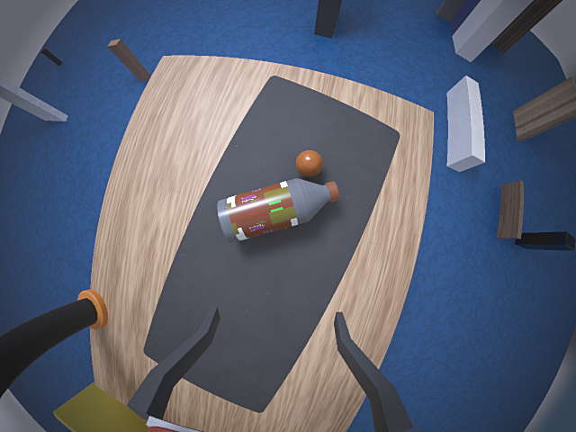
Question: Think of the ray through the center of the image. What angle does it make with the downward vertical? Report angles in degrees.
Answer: 4 deg

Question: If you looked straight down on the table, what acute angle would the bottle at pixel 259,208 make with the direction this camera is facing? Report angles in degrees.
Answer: 72 deg

